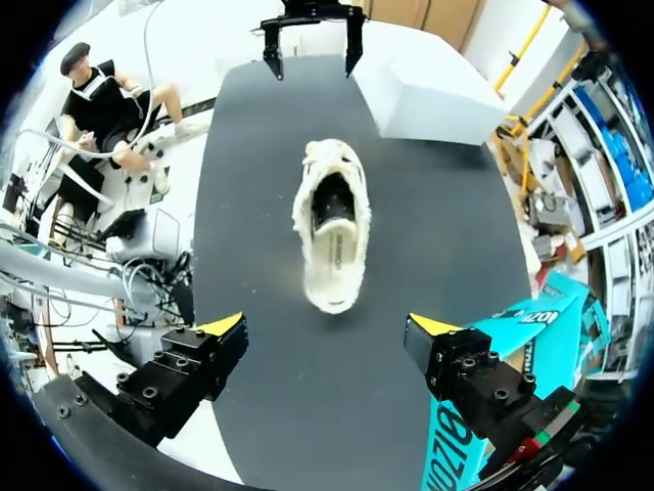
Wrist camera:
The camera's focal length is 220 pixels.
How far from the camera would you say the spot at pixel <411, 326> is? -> 94 mm
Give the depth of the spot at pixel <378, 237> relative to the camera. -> 335 mm
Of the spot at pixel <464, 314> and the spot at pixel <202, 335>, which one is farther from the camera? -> the spot at pixel <464, 314>
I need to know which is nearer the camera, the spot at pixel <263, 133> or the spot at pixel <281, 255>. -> the spot at pixel <281, 255>
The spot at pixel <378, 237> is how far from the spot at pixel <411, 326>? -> 249 mm
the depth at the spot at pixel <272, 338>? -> 287 mm
